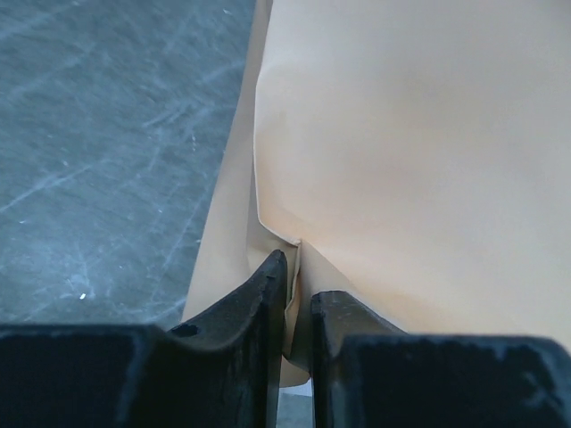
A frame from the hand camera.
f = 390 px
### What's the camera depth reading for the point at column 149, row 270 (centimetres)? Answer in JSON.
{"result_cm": 32.2}

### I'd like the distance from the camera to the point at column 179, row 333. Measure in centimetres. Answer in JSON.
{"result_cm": 7.3}

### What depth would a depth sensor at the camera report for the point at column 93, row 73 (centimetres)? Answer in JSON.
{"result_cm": 30.3}

